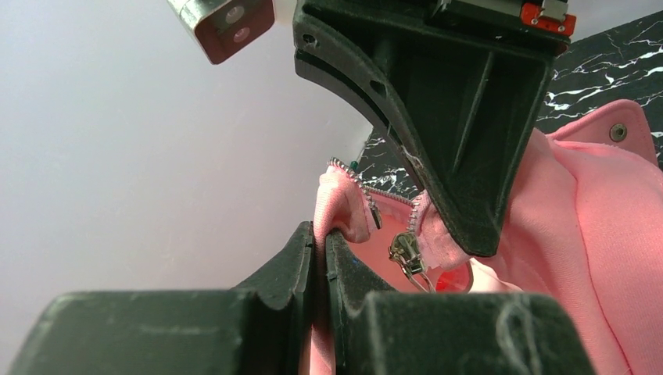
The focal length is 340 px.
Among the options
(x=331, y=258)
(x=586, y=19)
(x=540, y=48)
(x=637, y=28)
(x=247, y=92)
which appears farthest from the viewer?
(x=247, y=92)

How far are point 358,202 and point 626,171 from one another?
0.12 metres

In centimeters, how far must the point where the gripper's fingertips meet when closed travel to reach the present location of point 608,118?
24.4

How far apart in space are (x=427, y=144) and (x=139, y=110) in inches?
25.32

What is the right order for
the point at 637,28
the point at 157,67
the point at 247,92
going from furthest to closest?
the point at 247,92 → the point at 157,67 → the point at 637,28

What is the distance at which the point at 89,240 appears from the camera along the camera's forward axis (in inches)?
22.72

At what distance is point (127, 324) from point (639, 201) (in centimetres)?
17.6

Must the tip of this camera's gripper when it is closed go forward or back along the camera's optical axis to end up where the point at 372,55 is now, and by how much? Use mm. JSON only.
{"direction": "back", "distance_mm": 19}

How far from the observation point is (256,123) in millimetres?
762

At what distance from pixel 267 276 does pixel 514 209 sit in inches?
4.18

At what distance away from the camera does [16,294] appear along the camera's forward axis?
524 millimetres

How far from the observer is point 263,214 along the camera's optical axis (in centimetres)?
75.6

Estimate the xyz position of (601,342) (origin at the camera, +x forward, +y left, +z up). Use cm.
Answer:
(13.5, -11.2, -6.2)

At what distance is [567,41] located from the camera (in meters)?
0.12

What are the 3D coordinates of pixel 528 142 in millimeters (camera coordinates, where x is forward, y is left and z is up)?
(144, -87, 21)

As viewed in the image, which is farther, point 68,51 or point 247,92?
point 247,92

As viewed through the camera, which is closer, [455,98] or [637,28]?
[455,98]

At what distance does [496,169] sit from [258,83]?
27.94 inches

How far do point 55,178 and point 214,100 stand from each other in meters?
0.32

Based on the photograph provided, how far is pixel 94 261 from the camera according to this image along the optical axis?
579mm

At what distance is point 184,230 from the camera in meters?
0.66

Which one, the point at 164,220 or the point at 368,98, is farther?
the point at 164,220

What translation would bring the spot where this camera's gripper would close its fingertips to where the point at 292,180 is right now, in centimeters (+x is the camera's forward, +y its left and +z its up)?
(65.5, 7.7, 4.3)

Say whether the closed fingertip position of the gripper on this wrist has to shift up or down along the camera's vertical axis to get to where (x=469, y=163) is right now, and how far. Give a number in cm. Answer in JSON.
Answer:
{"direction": "up", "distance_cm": 2.9}

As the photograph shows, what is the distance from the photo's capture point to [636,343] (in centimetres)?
13.1

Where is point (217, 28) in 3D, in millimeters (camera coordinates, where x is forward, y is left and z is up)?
(149, 48, 72)

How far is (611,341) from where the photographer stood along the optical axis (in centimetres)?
13.4
